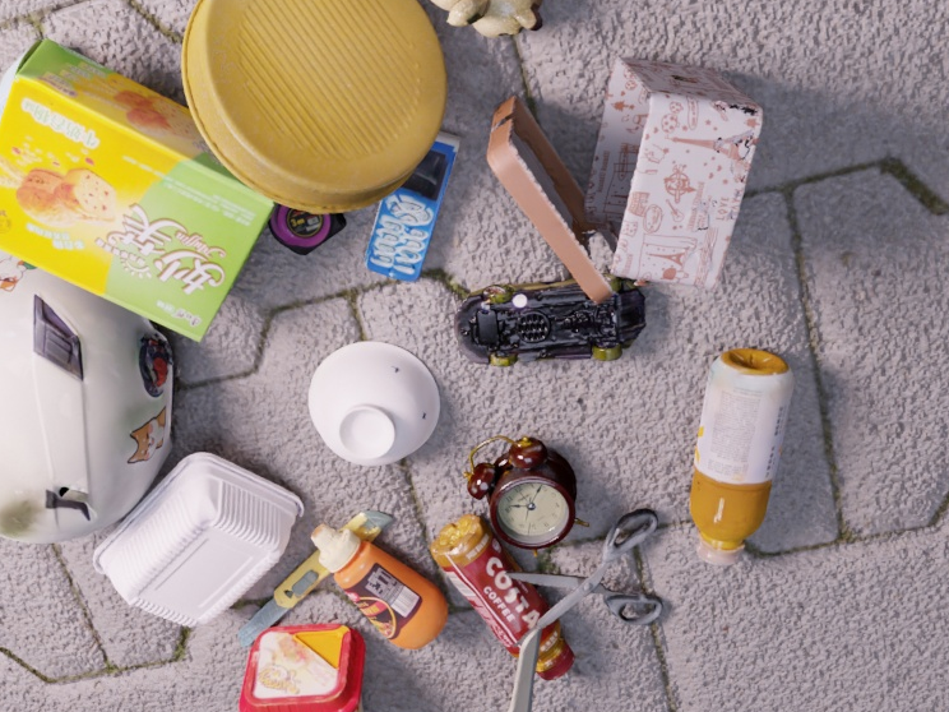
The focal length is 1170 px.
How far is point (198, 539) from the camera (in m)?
1.04
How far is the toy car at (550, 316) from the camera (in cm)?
97.1
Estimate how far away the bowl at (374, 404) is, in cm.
101.7
